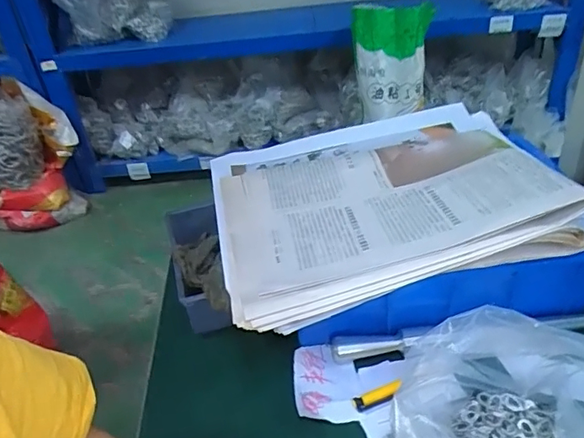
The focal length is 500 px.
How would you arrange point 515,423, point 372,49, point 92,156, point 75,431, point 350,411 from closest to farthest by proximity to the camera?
1. point 75,431
2. point 515,423
3. point 350,411
4. point 372,49
5. point 92,156

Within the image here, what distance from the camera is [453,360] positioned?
0.38 meters

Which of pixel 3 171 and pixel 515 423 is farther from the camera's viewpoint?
pixel 3 171

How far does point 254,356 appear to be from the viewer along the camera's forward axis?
0.47 metres

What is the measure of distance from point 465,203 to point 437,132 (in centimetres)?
15.2

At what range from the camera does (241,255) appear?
427 millimetres

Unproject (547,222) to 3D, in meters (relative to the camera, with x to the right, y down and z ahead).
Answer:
(0.189, 0.003, 0.365)

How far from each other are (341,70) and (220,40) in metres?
0.51

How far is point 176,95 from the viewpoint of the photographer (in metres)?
2.30

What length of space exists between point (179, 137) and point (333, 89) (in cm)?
75.9

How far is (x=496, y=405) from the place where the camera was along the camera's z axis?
1.197 feet

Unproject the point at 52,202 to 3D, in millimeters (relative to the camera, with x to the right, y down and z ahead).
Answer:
(-995, -69, 2124)

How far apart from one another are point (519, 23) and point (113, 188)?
181.4 cm

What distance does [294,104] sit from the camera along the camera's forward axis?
2034 mm

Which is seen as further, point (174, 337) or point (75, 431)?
point (174, 337)

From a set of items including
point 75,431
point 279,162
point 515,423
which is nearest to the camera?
point 75,431

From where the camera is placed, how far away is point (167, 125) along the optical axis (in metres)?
2.33

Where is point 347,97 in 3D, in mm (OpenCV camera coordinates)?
(215, -473, 1936)

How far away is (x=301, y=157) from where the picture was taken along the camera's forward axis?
54.3 centimetres

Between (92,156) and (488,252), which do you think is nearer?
(488,252)

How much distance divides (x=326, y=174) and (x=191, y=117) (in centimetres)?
180.9

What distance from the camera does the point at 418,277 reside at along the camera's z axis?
0.37 metres

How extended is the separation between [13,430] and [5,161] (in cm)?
214.5
